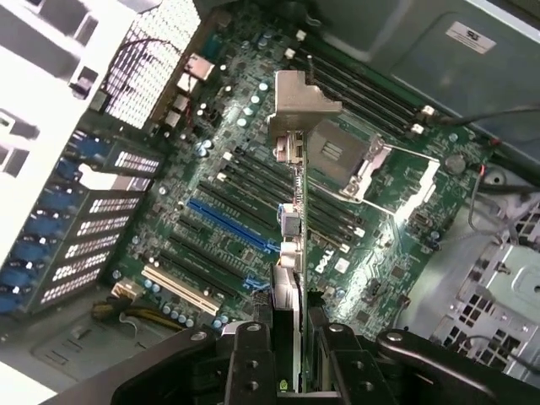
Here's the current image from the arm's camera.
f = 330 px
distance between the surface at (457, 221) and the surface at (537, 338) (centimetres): 12
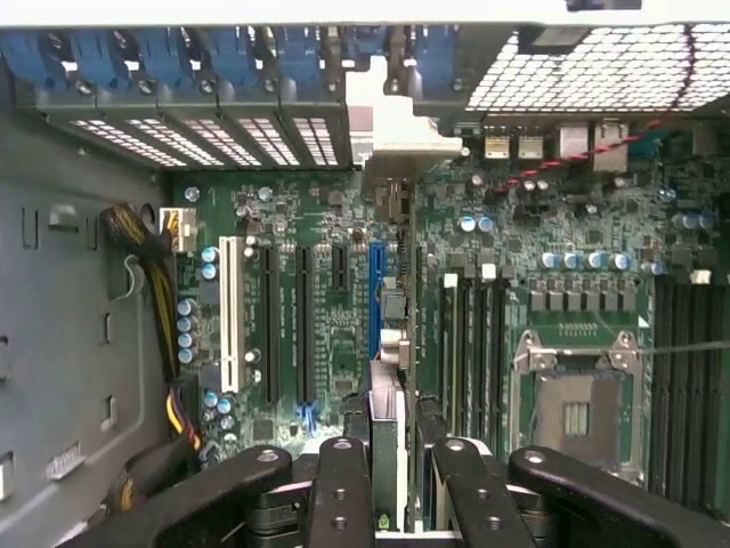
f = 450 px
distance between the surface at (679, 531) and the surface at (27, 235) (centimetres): 20
